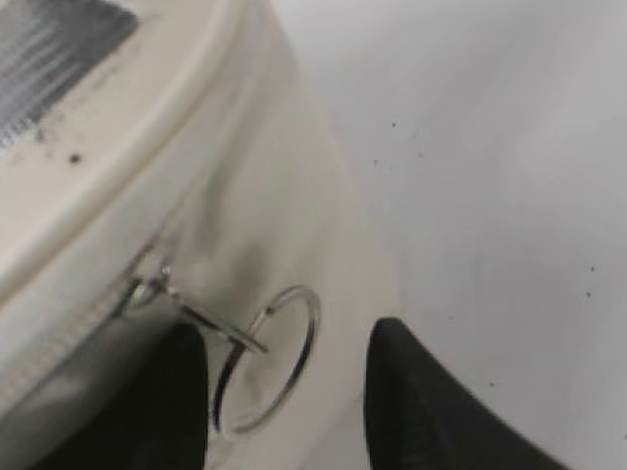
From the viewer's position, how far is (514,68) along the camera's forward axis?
7.90 inches

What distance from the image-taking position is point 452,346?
0.584 ft

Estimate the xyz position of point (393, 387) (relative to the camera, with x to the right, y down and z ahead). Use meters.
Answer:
(0.012, 0.023, 0.094)

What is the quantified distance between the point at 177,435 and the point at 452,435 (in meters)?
0.040

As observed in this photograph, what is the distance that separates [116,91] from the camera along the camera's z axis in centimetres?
8.8

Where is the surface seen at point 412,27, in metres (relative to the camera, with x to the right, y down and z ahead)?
(0.034, -0.071, 0.222)

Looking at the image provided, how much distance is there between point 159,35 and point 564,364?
131 millimetres

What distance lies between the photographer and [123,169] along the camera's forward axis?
0.083 m

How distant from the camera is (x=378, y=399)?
0.105 metres

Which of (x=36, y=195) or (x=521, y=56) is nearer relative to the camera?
(x=36, y=195)

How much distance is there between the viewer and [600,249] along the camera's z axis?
0.573 ft

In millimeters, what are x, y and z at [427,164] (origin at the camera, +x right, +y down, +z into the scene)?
(35, -22, 199)

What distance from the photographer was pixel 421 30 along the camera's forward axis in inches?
8.69

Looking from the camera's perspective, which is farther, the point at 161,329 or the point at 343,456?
the point at 343,456

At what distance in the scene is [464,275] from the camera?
0.602ft

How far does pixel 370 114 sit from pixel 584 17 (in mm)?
71

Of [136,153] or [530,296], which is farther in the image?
[530,296]

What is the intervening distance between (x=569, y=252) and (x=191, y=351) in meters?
0.116

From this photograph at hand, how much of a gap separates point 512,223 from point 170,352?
11.6 centimetres

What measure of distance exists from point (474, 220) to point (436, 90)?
0.154 ft

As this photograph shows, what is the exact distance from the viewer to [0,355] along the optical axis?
0.255 feet
